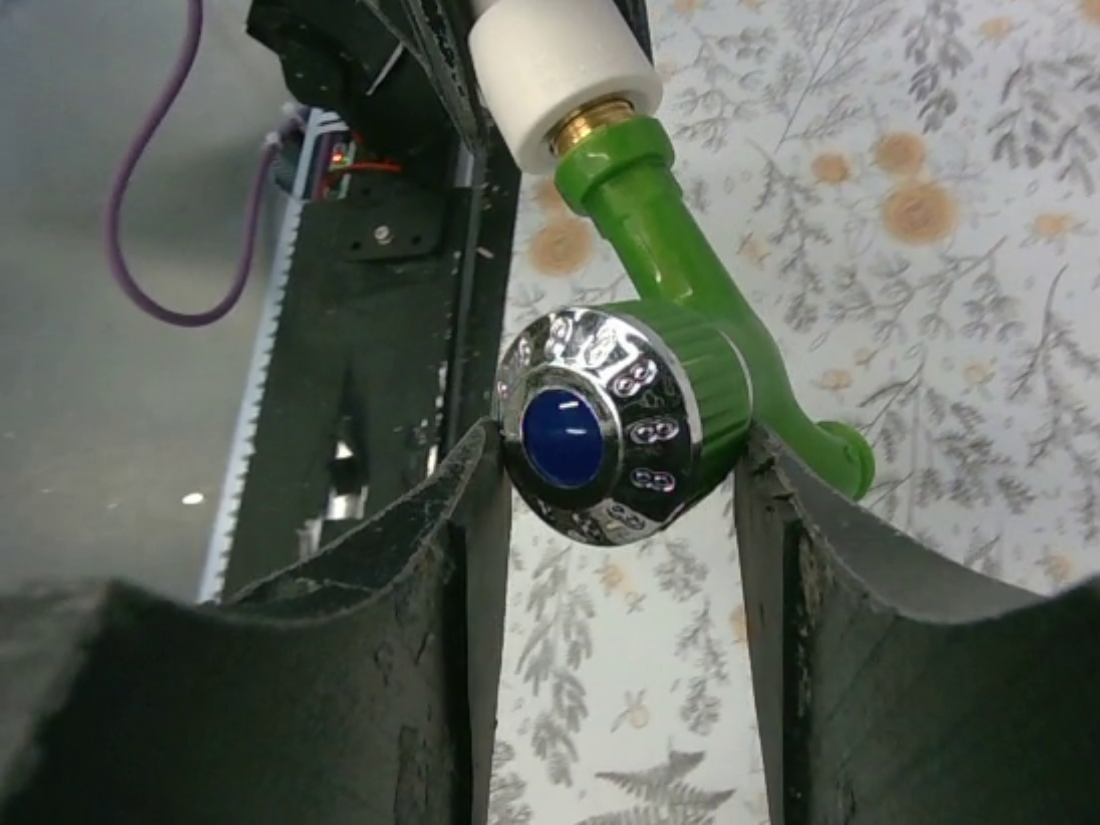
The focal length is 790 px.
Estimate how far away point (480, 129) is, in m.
0.19
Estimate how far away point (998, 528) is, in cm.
35.6
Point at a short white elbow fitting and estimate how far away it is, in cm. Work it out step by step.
Location: (555, 51)
Edge pixels: (477, 76), (610, 1)
Apparent size = sqrt((610 - 477)^2 + (76 - 1)^2) = 153 px
Physical size: about 3.4 cm
Distance from the camera = focal length * physical size / apparent size = 790 * 3.4 / 153 = 17.6 cm
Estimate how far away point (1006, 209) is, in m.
0.42
